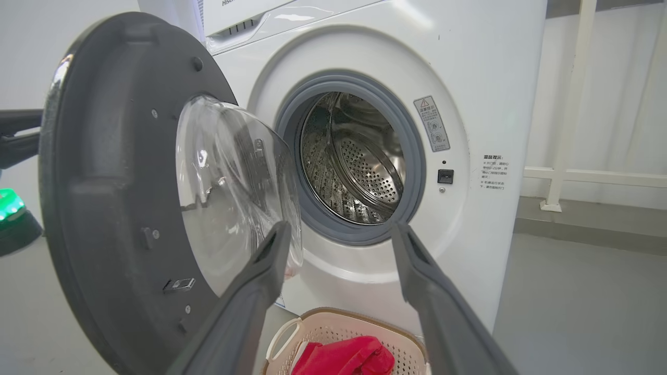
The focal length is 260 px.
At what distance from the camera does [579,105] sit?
3.029 feet

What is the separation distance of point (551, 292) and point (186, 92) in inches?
41.37

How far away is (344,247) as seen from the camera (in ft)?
1.889

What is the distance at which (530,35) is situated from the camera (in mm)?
270

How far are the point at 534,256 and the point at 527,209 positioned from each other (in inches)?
10.96

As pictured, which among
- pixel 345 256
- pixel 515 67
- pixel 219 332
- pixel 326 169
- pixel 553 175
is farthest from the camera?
pixel 553 175

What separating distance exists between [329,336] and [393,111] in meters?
0.528

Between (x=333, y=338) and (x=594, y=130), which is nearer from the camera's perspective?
(x=333, y=338)

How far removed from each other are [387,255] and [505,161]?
0.270 m

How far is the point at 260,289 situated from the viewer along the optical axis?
0.258 feet

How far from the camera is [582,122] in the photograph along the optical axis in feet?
3.302

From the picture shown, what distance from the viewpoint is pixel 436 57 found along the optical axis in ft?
1.077

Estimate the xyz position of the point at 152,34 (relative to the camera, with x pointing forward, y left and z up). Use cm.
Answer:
(24.8, 17.9, 17.4)

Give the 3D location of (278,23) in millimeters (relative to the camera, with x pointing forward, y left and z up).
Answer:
(443, 93, 326)

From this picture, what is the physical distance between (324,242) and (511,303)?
610 millimetres

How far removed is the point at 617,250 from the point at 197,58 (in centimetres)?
141.6

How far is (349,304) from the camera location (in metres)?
0.609

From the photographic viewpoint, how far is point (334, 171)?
92.9 centimetres

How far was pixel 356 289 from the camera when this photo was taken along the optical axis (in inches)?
22.69

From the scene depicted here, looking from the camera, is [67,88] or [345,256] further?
[345,256]

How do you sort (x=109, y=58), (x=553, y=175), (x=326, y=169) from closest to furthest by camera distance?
(x=109, y=58), (x=326, y=169), (x=553, y=175)

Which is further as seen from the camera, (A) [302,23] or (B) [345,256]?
(B) [345,256]

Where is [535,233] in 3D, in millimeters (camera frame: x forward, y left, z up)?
(1052, -859, -105)
